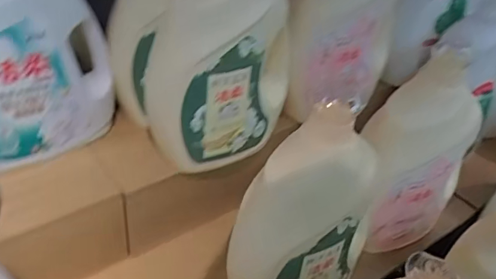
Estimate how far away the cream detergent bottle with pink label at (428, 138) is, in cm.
72.3
